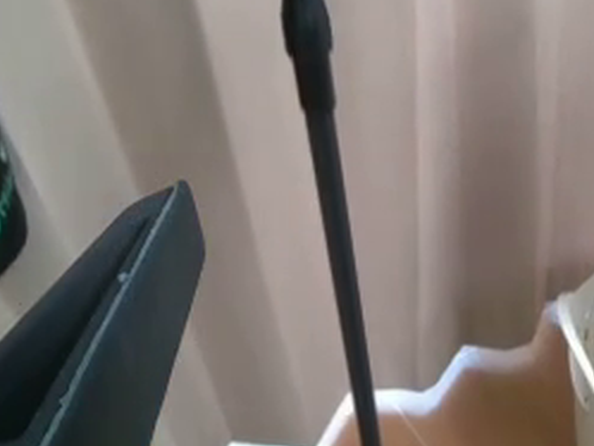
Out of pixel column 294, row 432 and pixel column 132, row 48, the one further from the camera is pixel column 294, row 432.
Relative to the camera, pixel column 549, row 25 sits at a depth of 95.0 cm.
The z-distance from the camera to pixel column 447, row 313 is 120.6 cm.
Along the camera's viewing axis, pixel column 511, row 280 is 119.4 cm out.
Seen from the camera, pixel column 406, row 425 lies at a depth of 124.3 cm.
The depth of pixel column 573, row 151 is 112.5 cm.
